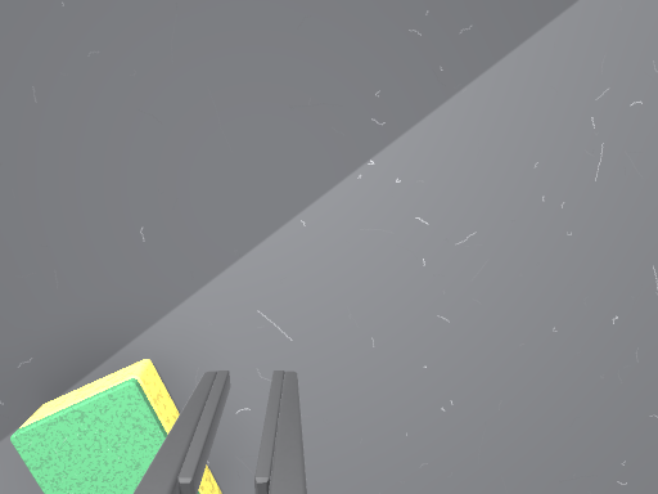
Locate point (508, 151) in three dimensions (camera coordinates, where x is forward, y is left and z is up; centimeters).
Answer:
(24.3, -10.4, 5.6)

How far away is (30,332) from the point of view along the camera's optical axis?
0.217 m

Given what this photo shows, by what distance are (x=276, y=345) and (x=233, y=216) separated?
7.6cm

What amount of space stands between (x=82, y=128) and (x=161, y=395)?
0.142 metres

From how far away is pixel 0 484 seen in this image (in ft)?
0.737

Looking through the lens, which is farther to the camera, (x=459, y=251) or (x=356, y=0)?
(x=459, y=251)

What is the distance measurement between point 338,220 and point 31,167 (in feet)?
0.514

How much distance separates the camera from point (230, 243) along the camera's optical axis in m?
0.226

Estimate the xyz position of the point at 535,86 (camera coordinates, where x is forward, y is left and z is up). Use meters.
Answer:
(0.240, -0.118, 0.092)

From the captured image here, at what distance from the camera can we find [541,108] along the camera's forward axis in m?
0.242

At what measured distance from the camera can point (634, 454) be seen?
0.937 ft

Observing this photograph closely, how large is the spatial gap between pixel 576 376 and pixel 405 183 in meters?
0.170

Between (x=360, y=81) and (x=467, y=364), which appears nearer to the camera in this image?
(x=360, y=81)

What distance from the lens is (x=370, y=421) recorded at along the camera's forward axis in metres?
0.253

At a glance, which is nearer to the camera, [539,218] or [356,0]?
[356,0]

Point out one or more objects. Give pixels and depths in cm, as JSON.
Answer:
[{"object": "sponge", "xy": [102, 435], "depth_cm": 19.9}]

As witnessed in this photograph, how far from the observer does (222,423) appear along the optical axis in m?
0.239

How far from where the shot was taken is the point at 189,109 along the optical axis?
0.214m
